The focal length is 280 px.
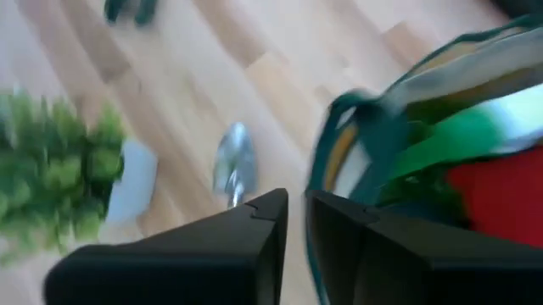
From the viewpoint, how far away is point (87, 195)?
184 mm

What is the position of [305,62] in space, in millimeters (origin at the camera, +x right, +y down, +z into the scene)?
(33, -92, 276)

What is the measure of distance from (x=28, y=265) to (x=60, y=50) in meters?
0.241

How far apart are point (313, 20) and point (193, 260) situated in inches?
11.49

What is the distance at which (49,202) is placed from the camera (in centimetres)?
16.1

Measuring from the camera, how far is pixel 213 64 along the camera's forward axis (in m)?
0.290

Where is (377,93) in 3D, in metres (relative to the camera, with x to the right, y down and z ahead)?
(0.100, -0.058, 0.261)

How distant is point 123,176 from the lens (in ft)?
0.707

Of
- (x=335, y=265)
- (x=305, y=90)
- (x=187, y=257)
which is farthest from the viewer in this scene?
(x=305, y=90)

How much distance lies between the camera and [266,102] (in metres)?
0.275

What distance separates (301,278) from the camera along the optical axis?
245 mm

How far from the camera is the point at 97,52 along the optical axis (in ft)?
1.029

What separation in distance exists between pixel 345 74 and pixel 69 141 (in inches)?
9.13

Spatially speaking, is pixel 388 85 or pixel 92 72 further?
pixel 92 72

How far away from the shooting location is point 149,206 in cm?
27.7

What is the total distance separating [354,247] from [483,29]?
29.5 centimetres

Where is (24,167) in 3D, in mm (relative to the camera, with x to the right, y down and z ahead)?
(-131, 7, 144)

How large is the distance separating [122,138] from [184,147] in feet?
0.260

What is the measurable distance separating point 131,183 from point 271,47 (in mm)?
186

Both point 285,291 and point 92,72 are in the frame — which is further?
point 92,72

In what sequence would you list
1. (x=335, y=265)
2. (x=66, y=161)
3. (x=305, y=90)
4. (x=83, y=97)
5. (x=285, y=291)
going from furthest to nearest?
(x=83, y=97)
(x=305, y=90)
(x=285, y=291)
(x=66, y=161)
(x=335, y=265)

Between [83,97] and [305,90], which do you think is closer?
[305,90]

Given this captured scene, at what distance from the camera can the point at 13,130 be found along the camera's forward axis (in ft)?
0.502
